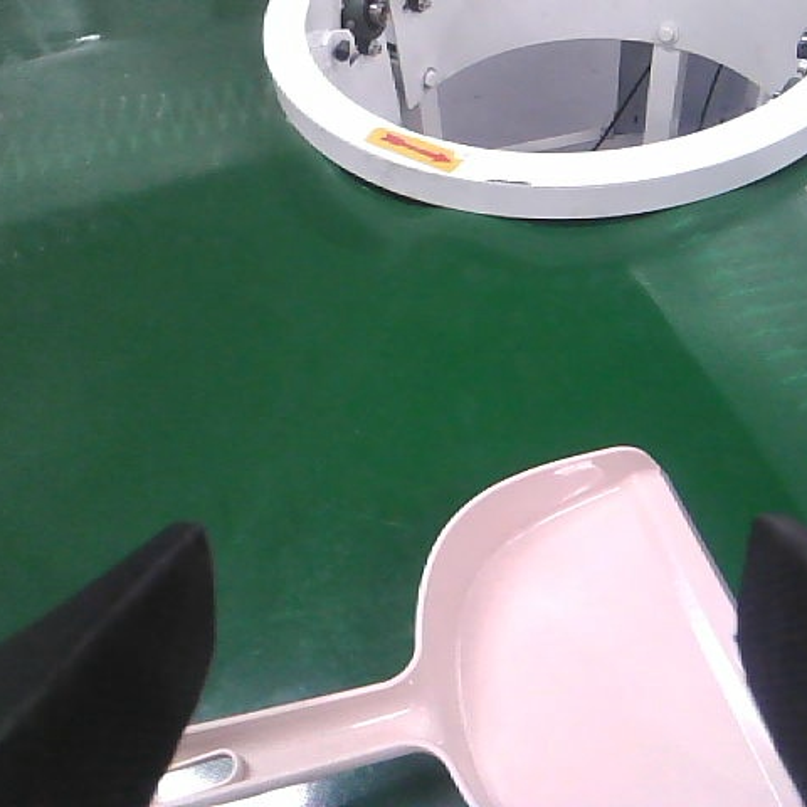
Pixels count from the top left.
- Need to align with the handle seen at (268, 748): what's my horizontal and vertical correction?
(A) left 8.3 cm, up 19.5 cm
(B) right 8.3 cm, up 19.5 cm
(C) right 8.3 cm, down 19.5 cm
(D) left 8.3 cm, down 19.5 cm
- D
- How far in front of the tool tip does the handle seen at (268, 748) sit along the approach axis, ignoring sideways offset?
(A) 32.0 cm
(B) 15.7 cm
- B
